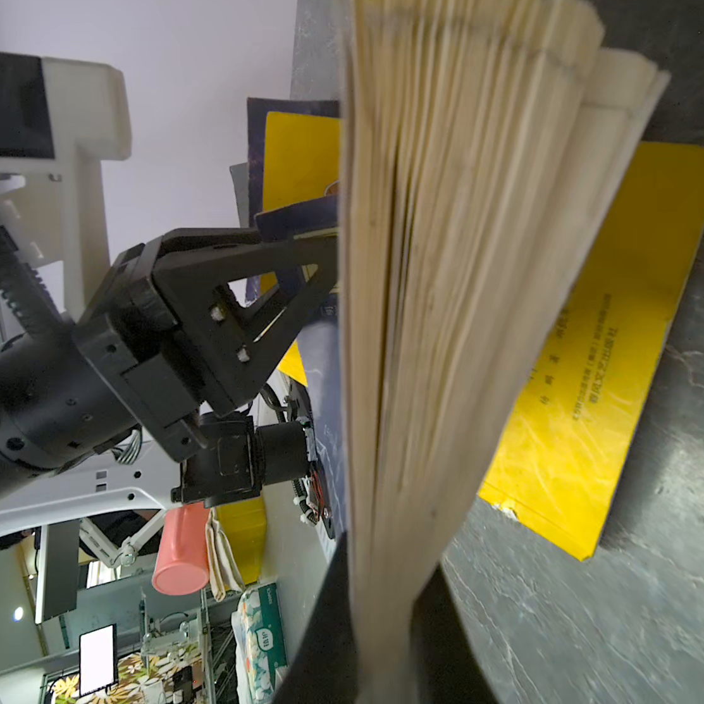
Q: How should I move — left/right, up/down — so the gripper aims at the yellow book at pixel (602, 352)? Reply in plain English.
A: 8.3cm right and 0.5cm up should do it.
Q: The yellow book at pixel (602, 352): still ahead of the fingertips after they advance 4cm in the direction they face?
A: Yes.
